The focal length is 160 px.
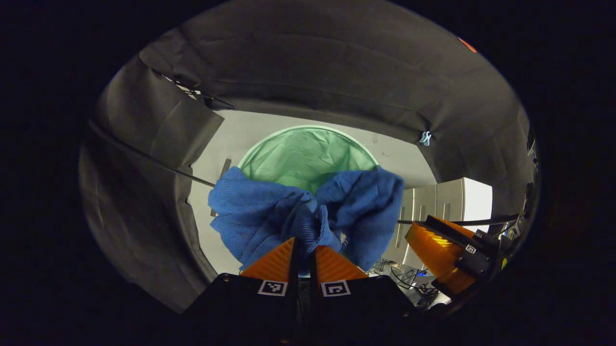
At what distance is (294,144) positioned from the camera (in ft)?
1.160

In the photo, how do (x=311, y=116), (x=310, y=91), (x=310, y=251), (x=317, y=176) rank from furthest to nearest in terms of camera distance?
(x=311, y=116)
(x=310, y=91)
(x=317, y=176)
(x=310, y=251)

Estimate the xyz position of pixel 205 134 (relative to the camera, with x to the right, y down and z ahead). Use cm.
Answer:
(-51.7, -23.2, 62.9)

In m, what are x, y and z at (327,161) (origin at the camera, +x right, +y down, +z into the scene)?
(0.057, -0.046, 0.441)

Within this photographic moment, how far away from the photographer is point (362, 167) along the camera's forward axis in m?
0.370

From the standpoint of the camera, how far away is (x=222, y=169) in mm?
604

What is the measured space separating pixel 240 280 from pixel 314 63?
67.3 centimetres

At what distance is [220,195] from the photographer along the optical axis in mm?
218

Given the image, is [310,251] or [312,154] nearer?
[310,251]

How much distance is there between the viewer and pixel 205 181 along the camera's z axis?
0.468 m

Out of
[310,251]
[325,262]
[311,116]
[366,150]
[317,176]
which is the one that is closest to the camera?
[325,262]

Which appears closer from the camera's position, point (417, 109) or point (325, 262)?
point (325, 262)

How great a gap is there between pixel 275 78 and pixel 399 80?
21.45 inches

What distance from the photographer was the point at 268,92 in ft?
1.990

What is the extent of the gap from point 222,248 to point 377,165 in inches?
25.63

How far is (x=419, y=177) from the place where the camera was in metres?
0.849

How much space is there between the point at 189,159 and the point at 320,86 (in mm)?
724

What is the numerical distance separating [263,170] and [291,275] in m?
0.303

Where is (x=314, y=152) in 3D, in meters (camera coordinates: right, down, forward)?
(0.016, -0.071, 0.411)

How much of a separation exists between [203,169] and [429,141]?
1.441m

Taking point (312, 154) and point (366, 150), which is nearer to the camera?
point (366, 150)

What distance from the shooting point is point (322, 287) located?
0.063 meters

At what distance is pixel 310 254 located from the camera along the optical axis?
0.119 m
